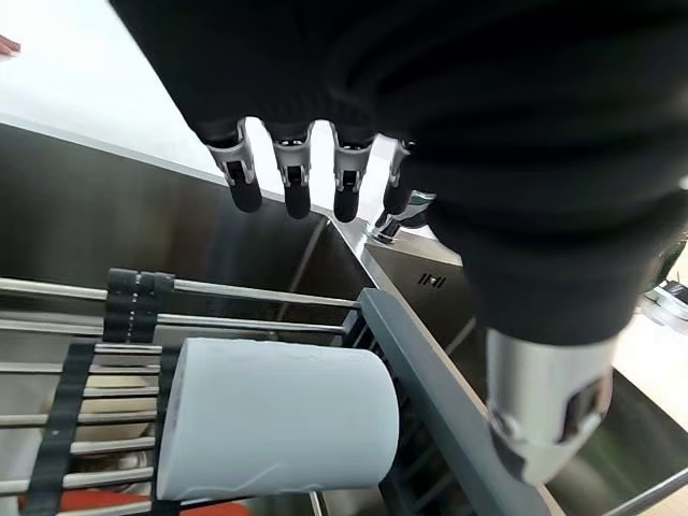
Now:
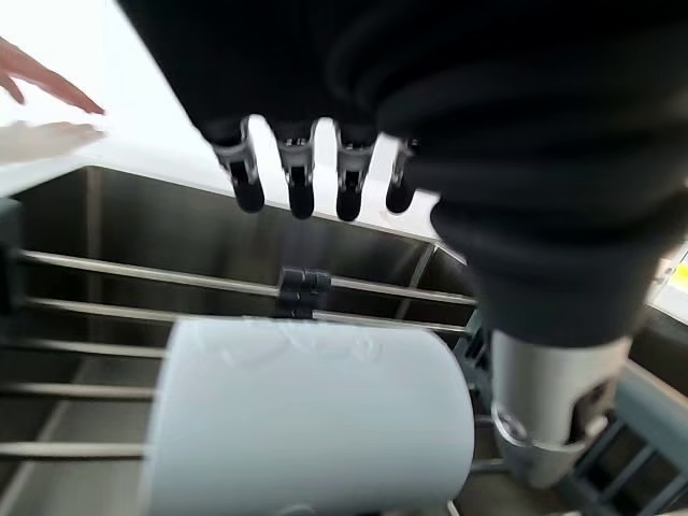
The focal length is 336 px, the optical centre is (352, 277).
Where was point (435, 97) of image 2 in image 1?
on the gripper
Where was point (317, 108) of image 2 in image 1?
on the gripper
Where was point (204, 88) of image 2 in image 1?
on the gripper
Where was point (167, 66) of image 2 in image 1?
on the gripper
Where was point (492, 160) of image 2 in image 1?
on the gripper
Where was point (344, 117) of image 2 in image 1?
on the gripper
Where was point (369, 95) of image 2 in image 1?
on the gripper
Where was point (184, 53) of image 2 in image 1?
on the gripper
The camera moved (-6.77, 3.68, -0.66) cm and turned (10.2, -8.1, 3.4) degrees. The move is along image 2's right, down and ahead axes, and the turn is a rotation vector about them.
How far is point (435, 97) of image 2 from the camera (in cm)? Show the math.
Match in image 1: it moves with the camera, so can't triangulate
Depth by eye: about 5.1 cm
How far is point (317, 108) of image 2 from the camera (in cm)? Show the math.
Match in image 1: it moves with the camera, so can't triangulate
Depth by eye: about 8.0 cm
